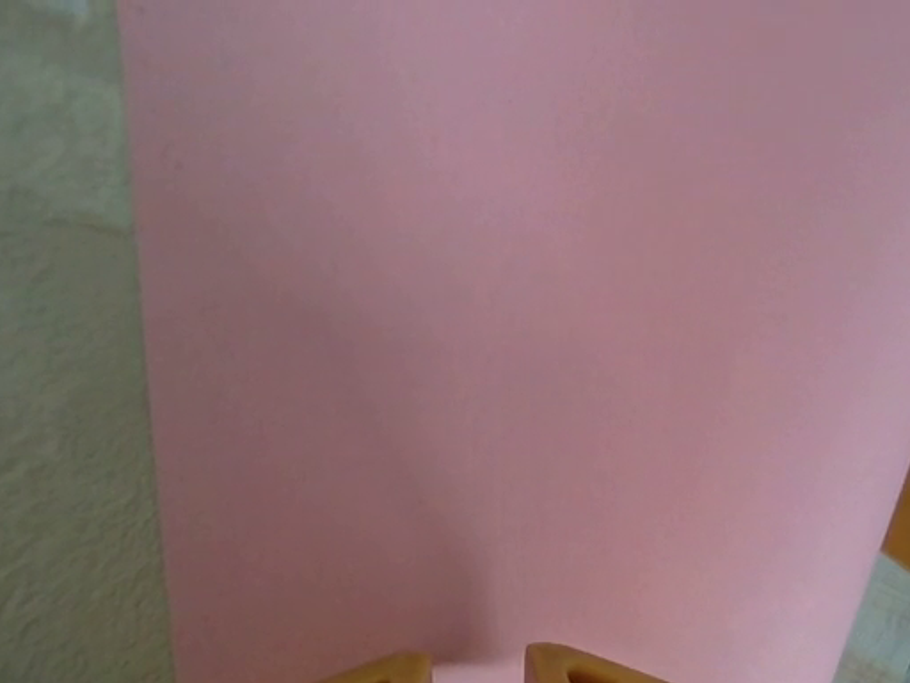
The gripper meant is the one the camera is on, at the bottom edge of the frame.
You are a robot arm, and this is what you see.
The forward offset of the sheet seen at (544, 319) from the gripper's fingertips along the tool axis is 1.5 cm.
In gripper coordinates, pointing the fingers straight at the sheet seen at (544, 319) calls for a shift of 0.9 cm to the right and 4.5 cm up.
